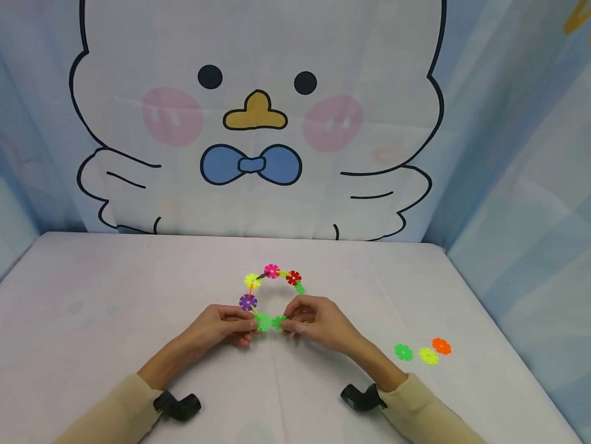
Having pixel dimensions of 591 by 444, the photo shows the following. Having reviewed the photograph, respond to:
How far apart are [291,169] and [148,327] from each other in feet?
1.441

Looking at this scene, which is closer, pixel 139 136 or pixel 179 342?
pixel 179 342

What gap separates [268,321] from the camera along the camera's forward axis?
517mm

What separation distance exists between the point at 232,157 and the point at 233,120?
86 millimetres

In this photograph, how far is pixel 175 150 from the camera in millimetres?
576

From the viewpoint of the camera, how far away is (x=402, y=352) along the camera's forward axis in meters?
0.565

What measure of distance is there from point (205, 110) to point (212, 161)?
0.380ft

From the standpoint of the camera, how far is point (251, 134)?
0.592m

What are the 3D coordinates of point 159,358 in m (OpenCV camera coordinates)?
(-0.201, 0.222, 0.415)

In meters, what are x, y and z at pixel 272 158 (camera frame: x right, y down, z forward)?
(-0.053, -0.151, 0.640)

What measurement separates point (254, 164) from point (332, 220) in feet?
0.823

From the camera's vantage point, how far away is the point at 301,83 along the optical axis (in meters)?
0.531

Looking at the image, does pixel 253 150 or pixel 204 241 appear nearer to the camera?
pixel 253 150

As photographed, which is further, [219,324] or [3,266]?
[3,266]

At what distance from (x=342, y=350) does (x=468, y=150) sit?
515mm

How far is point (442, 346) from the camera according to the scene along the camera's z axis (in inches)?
23.23

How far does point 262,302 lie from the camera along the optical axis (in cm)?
60.4

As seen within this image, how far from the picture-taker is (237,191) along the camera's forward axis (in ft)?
2.201

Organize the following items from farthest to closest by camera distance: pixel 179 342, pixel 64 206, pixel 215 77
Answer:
pixel 64 206
pixel 215 77
pixel 179 342

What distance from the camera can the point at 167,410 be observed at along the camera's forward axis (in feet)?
1.287

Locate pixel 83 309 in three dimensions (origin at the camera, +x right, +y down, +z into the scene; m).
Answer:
(-0.391, 0.177, 0.503)

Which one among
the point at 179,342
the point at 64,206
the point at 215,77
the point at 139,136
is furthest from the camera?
the point at 64,206

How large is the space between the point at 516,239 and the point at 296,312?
420 mm
